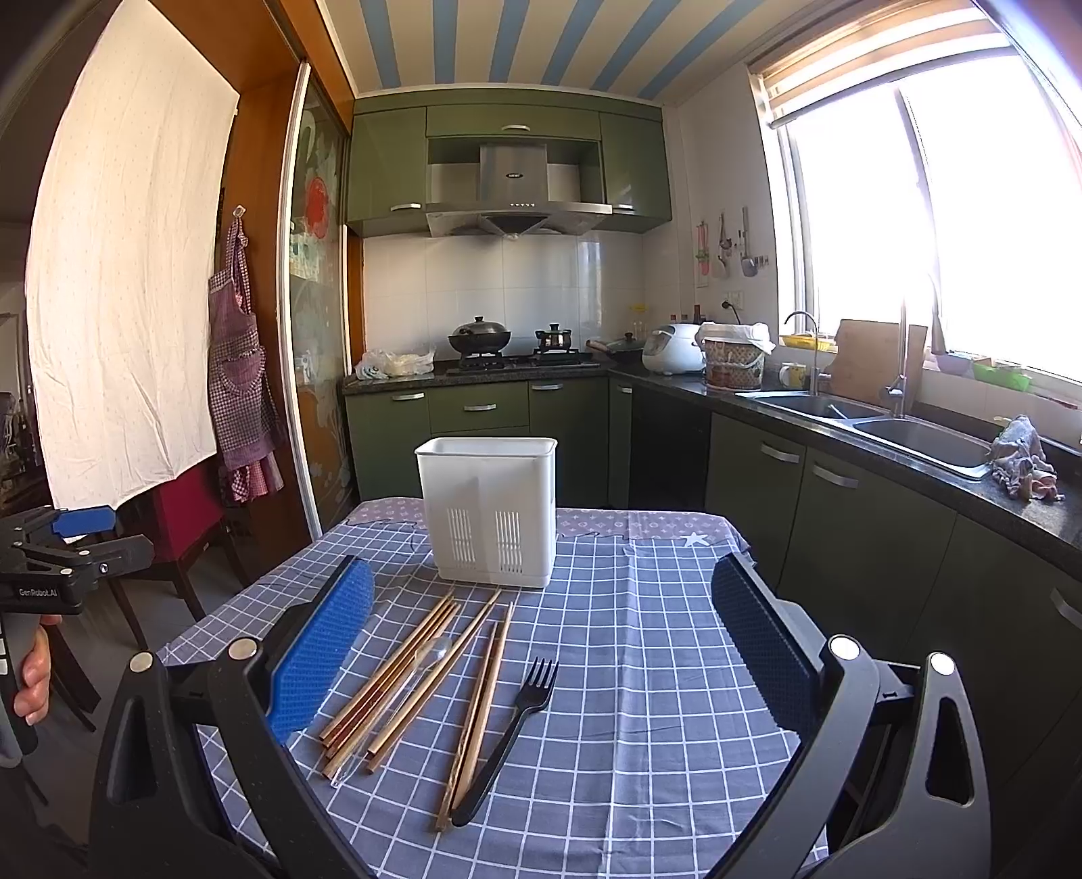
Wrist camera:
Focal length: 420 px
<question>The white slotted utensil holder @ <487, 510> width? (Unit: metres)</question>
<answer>0.144 metres</answer>
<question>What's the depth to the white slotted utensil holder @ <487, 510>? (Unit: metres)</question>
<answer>0.423 metres</answer>
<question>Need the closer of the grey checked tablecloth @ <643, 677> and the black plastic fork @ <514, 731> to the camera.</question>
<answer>The black plastic fork</answer>
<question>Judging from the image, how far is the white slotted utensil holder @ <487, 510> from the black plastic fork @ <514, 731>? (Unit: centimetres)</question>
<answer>22.4 centimetres</answer>
